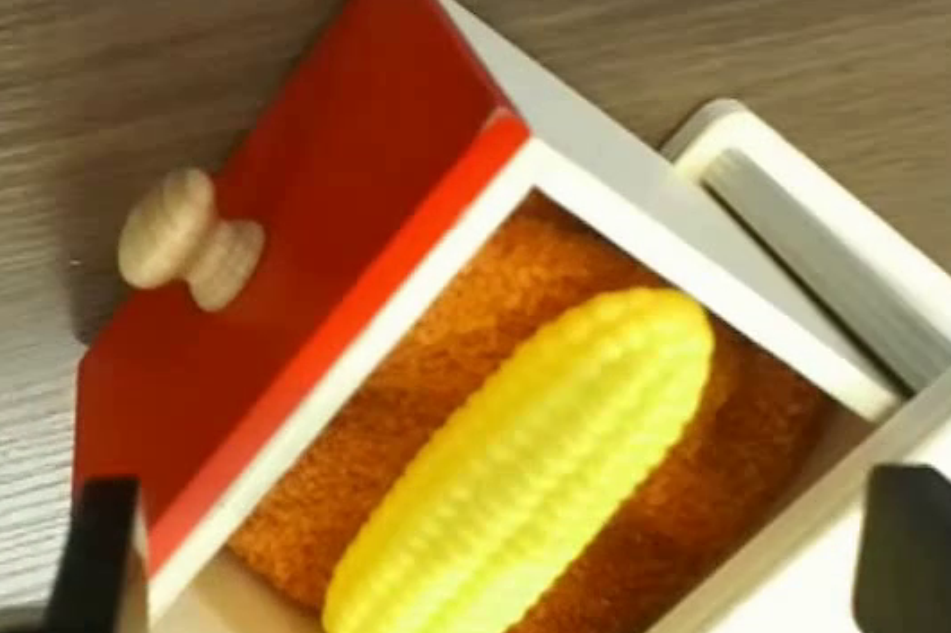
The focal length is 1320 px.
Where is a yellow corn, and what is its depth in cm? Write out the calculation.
Location: (512, 486)
Edge pixels: (448, 420), (586, 546)
Apparent size = sqrt((586 - 448)^2 + (546 - 420)^2) = 187 px
Real size: about 3.3 cm
Distance = focal length * real size / apparent size = 1320 * 3.3 / 187 = 23.3 cm
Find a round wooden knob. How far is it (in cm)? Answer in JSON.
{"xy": [178, 244], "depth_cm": 24.5}
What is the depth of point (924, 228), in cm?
32.4
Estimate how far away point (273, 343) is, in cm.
21.2
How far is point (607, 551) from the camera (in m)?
0.259
